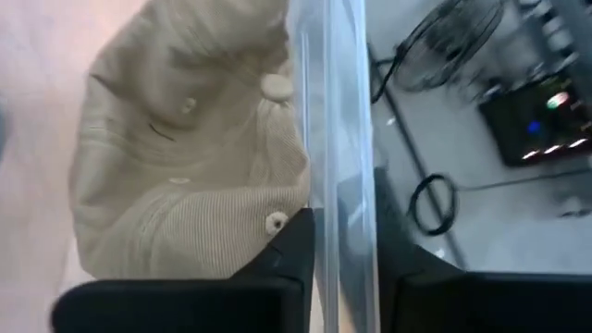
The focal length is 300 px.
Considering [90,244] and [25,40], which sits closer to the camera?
[90,244]

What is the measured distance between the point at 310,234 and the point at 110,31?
25.6cm

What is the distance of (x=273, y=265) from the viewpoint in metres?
0.06

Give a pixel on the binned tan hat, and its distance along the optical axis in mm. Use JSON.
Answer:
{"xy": [185, 157], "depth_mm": 179}

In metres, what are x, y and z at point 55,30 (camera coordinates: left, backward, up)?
(0.182, -0.223, 0.104)

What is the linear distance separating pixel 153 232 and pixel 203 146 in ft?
0.22

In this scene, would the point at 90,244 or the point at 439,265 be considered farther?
the point at 90,244

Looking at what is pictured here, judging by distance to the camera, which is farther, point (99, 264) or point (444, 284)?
point (99, 264)

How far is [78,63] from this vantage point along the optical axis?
0.23 metres

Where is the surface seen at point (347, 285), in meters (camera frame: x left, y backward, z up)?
(-0.014, -0.083, -0.032)

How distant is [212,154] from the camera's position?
0.592 feet

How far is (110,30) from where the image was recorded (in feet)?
0.79

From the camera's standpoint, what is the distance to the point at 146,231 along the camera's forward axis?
128 millimetres

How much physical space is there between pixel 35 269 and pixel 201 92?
0.16 meters

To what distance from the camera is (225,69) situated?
17.2cm

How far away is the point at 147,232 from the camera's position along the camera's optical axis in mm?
128

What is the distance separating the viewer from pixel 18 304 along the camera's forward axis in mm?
183

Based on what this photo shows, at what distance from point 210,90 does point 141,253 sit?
95 millimetres
